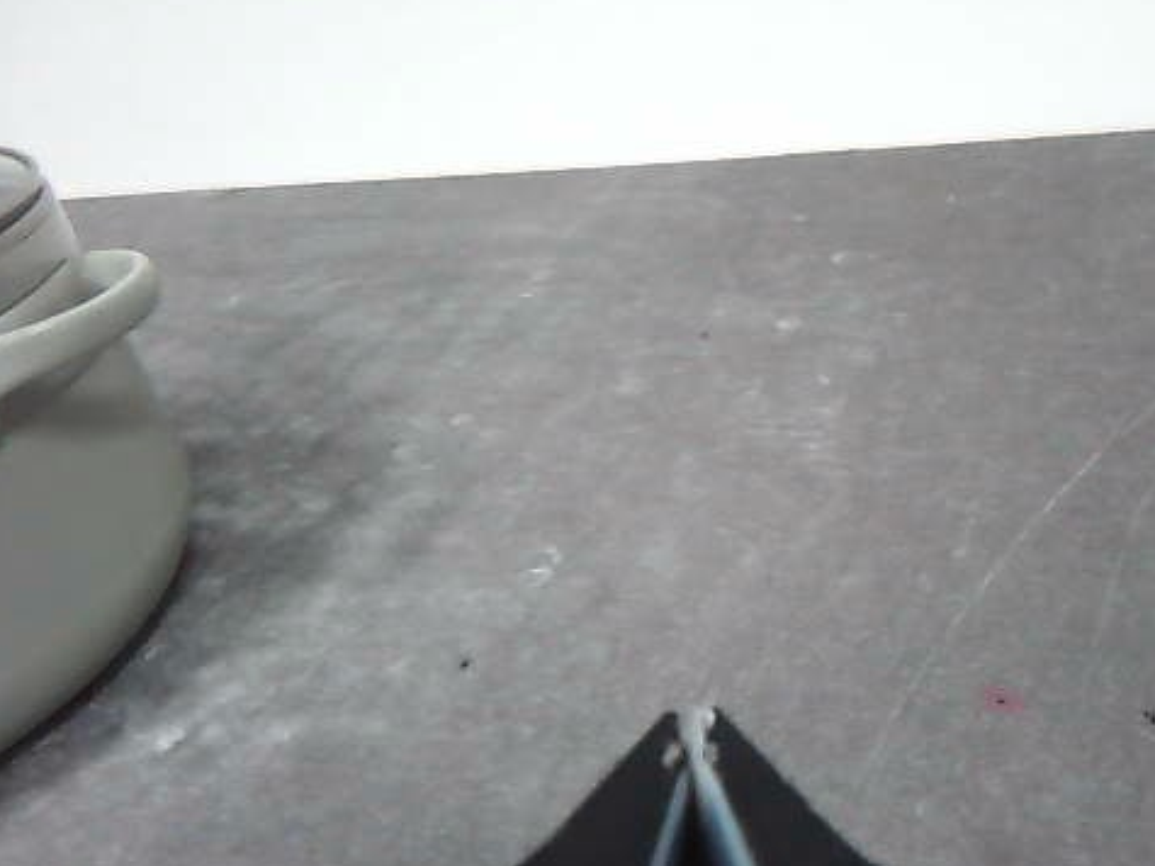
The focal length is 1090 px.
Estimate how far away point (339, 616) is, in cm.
36.6
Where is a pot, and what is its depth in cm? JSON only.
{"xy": [44, 468], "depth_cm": 30.1}
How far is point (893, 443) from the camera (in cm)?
41.4
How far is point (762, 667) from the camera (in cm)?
31.9
